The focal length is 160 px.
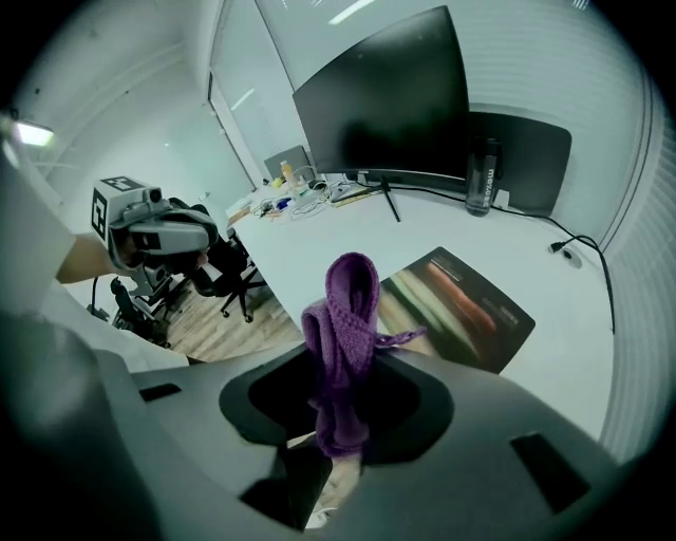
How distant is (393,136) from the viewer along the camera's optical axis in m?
0.32

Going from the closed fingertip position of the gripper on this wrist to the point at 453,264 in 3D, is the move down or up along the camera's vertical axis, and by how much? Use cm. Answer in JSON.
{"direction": "up", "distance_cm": 5.8}

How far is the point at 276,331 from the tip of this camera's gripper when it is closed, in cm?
128.2

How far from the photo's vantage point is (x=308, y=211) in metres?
0.65

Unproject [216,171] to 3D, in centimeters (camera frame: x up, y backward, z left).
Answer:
(153.8, -196.4, 198.6)

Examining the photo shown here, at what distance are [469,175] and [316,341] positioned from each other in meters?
0.41

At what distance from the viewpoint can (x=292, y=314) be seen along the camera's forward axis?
0.31 m

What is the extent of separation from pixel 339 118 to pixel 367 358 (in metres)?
0.60

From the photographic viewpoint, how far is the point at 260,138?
3.701 feet

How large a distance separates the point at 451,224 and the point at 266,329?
1402 millimetres

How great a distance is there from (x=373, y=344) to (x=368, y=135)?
1.662 feet

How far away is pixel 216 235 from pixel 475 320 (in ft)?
1.23

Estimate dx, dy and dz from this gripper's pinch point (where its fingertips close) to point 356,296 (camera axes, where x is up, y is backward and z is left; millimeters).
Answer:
(34, 4, -18)

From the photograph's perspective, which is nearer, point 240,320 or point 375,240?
point 375,240

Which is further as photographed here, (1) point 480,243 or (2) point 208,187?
(2) point 208,187

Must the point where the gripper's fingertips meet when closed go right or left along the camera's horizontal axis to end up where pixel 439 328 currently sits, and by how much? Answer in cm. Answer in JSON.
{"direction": "right", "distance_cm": 16.0}

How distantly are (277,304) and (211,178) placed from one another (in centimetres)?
240.1

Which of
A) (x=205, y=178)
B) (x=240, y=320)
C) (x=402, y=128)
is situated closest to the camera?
(x=402, y=128)

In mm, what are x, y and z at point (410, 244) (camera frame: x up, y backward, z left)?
(53, -352, -165)

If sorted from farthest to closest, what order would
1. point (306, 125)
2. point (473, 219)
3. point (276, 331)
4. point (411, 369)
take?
point (276, 331)
point (306, 125)
point (473, 219)
point (411, 369)

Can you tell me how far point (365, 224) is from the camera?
1.507 ft

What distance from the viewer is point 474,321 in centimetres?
19.7

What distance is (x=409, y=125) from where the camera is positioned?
0.27 meters

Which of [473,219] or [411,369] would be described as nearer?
[411,369]

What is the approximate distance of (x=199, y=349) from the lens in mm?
1222

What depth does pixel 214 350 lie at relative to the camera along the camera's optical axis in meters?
1.18

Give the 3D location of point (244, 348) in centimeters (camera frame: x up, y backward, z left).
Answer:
(-68.1, -114.4, 79.8)
